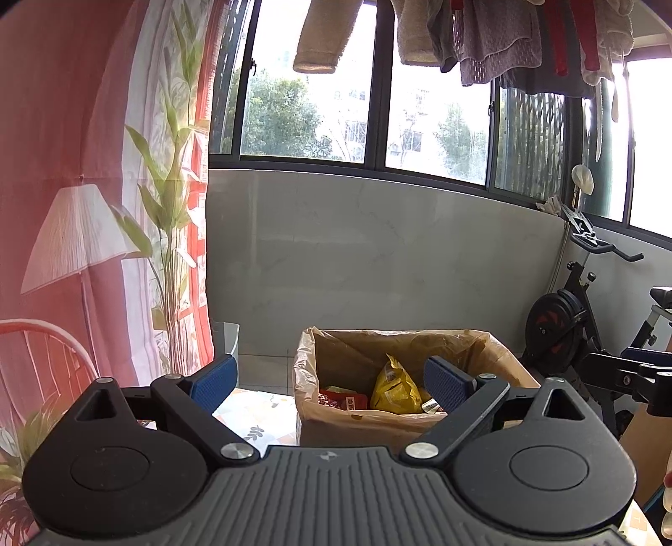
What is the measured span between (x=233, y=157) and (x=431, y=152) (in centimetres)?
107.7

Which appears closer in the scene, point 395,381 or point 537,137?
point 395,381

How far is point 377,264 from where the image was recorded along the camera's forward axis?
5.253 feet

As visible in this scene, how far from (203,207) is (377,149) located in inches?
43.86

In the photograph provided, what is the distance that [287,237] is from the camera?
4.945 feet

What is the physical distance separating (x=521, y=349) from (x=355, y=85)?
6.583ft

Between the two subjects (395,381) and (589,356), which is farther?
(589,356)

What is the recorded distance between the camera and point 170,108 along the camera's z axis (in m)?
0.51

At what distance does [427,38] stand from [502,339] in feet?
5.95

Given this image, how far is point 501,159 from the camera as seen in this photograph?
1.66 m

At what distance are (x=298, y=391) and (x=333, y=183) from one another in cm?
129.5

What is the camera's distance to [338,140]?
1535 millimetres

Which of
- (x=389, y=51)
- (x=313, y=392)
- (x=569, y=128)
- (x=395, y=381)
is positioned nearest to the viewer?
(x=313, y=392)

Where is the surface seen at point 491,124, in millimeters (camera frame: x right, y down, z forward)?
(999, -986, 1565)

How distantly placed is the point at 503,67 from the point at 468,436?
1470mm

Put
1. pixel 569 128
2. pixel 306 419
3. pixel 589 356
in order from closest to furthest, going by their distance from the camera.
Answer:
1. pixel 306 419
2. pixel 589 356
3. pixel 569 128

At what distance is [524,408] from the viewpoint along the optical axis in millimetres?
81

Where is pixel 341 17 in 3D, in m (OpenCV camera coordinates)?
(0.052, -1.082, 0.929)

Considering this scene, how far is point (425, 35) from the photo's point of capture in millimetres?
749

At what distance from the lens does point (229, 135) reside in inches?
57.37

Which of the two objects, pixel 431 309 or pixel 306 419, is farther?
pixel 431 309

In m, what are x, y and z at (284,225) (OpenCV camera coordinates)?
(-0.213, -0.284, 1.490)

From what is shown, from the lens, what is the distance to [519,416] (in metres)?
0.08
